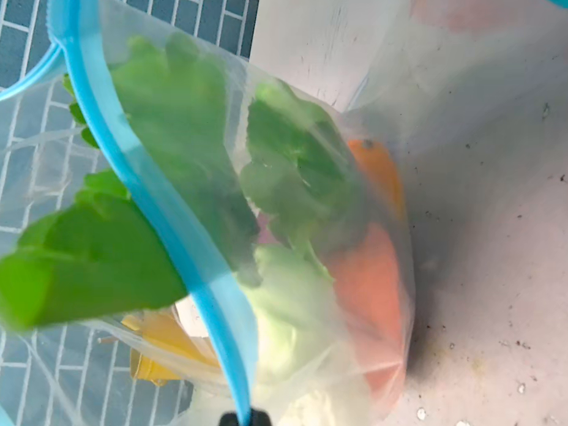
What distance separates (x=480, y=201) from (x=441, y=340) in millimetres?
83

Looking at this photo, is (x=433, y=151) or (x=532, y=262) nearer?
(x=532, y=262)

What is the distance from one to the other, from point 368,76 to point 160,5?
450 mm

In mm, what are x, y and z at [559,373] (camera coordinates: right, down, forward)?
(128, 70, 213)

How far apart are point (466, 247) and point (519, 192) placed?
43 millimetres

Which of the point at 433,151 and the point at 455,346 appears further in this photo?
the point at 433,151

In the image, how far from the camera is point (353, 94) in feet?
1.292

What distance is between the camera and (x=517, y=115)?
9.81 inches

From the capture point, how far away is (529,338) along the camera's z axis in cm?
22.6

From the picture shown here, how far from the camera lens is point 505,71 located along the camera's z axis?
25.9cm

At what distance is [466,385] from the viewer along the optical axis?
254 mm

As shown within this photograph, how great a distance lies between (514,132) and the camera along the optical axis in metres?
0.249

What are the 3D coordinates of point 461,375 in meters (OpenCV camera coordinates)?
(0.101, 0.087, 0.256)

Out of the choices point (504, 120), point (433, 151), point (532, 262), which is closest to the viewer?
point (532, 262)

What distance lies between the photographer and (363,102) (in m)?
0.380

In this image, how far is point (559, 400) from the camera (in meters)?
0.211

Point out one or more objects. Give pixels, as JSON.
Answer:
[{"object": "green leaf", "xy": [88, 270]}]

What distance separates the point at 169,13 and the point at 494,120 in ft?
1.899
